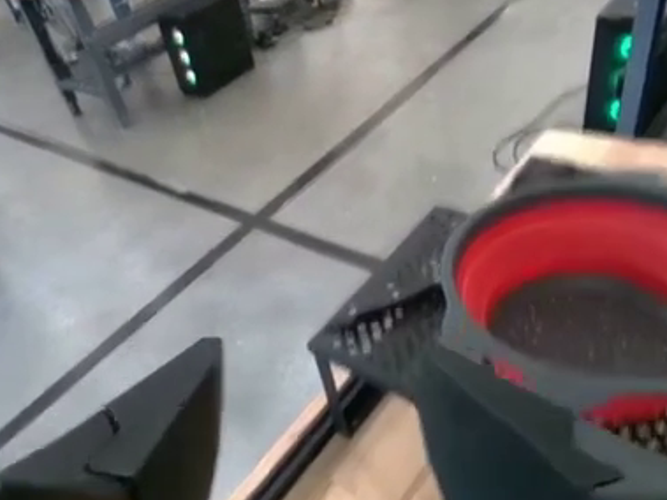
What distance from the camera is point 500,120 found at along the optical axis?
2.808m

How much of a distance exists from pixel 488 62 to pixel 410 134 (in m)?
0.872

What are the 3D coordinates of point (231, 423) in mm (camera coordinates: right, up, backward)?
(-303, -513, -1639)

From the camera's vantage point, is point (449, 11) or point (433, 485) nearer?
point (433, 485)

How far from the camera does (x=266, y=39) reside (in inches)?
166.98

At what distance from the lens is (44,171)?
3.253 meters

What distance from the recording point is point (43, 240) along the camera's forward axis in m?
2.678

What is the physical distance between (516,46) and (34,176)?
2927 mm

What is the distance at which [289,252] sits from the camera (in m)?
2.283

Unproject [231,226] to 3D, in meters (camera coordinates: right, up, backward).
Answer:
(-0.458, 0.104, -2.511)

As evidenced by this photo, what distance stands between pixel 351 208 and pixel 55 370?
1.326 metres

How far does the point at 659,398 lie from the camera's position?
331 mm

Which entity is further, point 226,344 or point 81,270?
point 81,270

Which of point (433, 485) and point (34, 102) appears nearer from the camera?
point (433, 485)

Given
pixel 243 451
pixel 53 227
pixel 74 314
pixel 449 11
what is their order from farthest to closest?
pixel 449 11, pixel 53 227, pixel 74 314, pixel 243 451

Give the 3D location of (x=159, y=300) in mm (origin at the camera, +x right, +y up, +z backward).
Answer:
(-684, -197, -2170)

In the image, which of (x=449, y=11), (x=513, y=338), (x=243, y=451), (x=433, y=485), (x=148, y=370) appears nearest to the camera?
(x=513, y=338)

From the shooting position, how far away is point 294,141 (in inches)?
117.81

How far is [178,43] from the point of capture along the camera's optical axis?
3.398 m

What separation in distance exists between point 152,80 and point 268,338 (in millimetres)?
2938

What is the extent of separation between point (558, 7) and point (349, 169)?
6.734 ft

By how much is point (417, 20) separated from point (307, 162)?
1756mm

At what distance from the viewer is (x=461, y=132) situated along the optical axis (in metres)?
2.785
